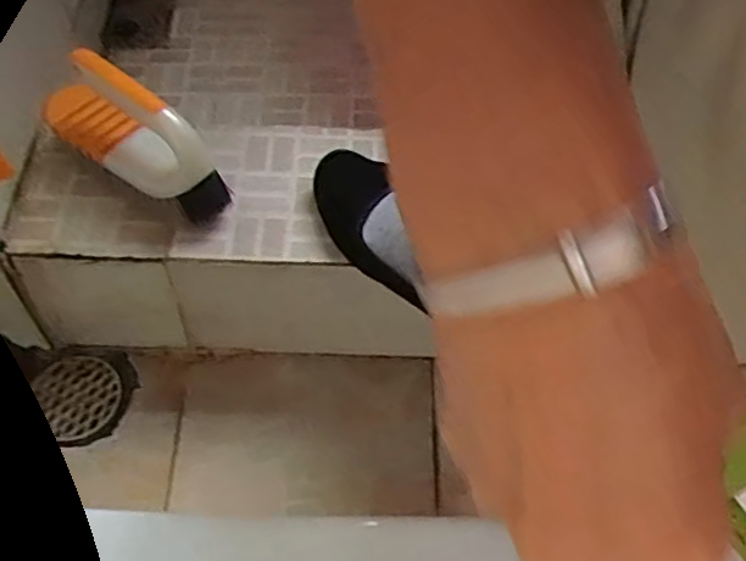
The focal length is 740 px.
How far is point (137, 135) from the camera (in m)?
0.607
